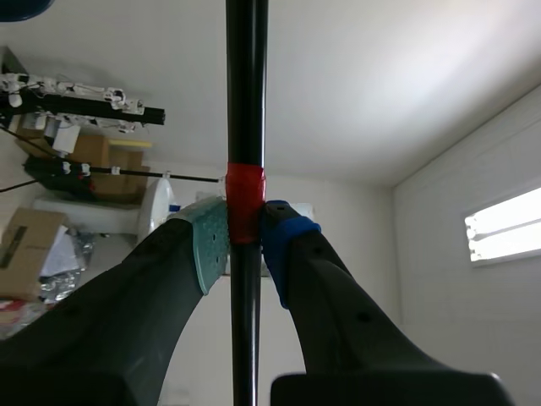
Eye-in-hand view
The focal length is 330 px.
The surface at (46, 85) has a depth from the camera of 5 feet.
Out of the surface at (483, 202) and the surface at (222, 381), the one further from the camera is the surface at (222, 381).
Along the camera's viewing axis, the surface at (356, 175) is 9 feet out.
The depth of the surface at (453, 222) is 7 feet.
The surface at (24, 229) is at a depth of 6 feet.
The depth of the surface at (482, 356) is 6 feet.
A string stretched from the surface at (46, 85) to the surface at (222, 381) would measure 7 feet.
